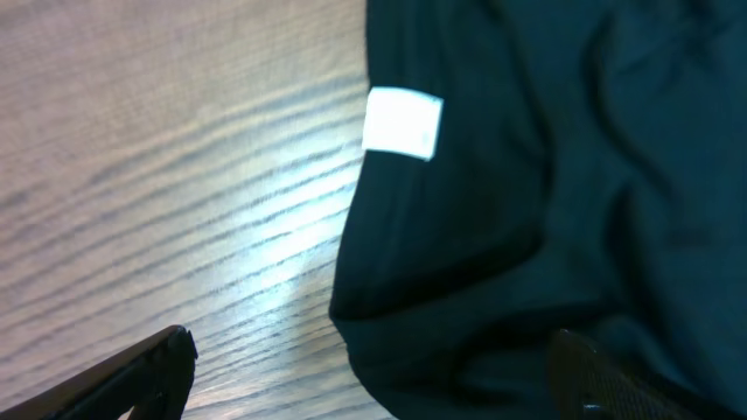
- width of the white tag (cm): 3.3
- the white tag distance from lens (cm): 17.2
